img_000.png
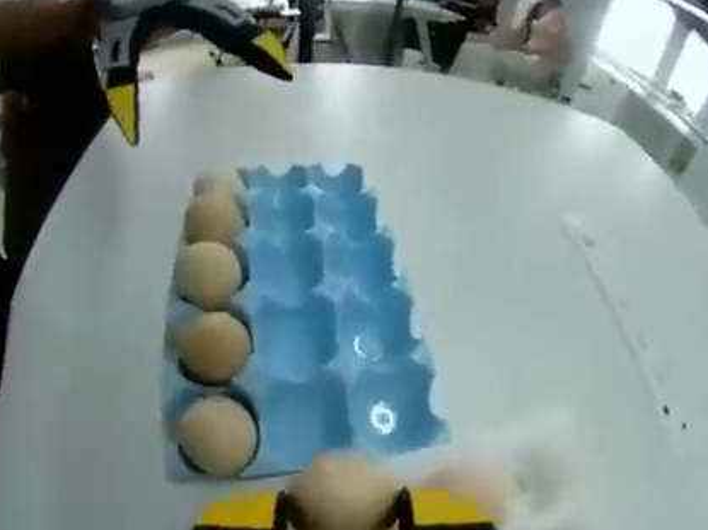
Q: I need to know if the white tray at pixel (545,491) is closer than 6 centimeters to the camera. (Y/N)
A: N
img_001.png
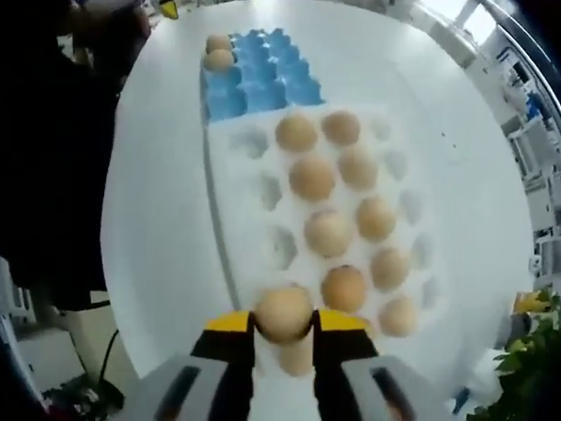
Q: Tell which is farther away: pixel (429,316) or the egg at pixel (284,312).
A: pixel (429,316)
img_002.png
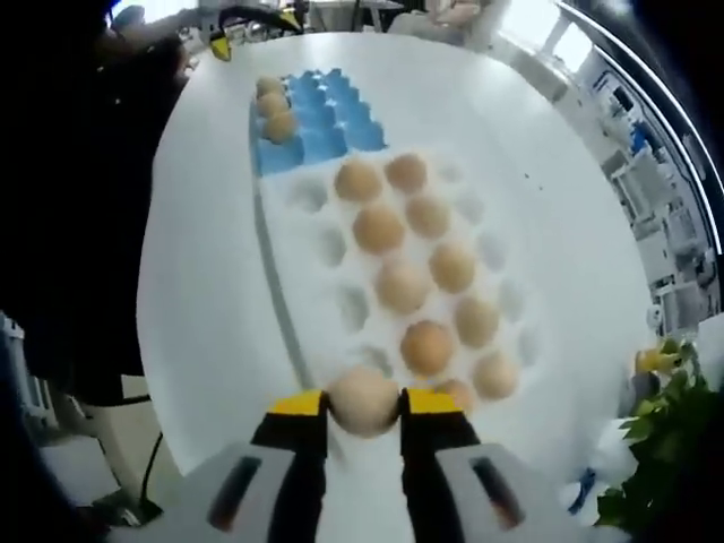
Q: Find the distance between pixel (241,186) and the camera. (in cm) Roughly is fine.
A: 23 centimeters
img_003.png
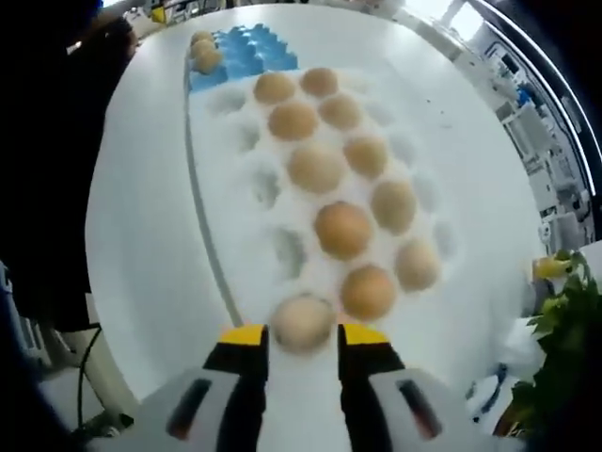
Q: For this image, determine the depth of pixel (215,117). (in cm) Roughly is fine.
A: 15 centimeters
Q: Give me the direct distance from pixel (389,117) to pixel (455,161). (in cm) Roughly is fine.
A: 15 centimeters
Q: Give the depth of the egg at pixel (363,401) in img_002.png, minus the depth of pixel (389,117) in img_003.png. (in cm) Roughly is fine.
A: -9 centimeters
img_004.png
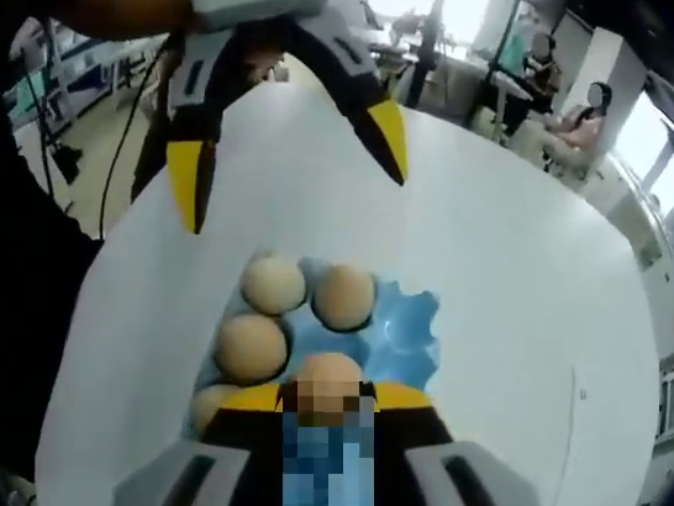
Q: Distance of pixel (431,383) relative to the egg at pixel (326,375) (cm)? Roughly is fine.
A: 11 centimeters
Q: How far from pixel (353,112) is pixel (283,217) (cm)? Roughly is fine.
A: 14 centimeters
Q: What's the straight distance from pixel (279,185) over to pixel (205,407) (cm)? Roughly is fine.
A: 23 centimeters
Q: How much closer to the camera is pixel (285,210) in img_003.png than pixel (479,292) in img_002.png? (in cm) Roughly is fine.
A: 5 centimeters
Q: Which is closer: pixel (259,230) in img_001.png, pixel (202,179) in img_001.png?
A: pixel (259,230) in img_001.png
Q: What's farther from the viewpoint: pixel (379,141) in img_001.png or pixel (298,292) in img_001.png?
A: pixel (379,141) in img_001.png
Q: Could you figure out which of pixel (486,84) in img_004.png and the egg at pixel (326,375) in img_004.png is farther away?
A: pixel (486,84) in img_004.png
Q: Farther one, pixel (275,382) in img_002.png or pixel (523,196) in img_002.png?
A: pixel (523,196) in img_002.png
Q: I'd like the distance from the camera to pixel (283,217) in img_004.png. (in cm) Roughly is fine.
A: 25 centimeters
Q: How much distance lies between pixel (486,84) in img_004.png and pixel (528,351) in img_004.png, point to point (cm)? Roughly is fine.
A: 162 centimeters
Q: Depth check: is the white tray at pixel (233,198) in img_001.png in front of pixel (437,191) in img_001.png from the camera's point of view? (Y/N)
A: Y
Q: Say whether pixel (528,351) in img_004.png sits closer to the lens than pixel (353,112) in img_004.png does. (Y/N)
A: N
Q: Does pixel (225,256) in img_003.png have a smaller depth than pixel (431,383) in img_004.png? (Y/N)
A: Y
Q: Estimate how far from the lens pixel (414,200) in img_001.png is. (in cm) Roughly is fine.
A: 19 centimeters
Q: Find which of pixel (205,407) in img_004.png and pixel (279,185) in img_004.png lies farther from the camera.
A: pixel (279,185) in img_004.png
